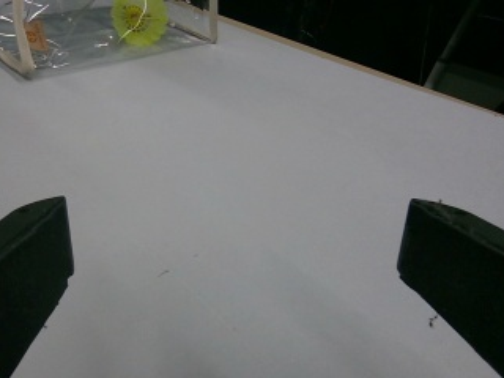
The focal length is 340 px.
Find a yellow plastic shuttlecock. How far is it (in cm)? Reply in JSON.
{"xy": [140, 18], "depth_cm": 41.3}
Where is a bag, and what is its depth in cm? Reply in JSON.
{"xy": [43, 35], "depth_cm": 33.2}
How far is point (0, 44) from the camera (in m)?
0.355
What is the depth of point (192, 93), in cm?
32.5
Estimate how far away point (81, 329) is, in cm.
13.8
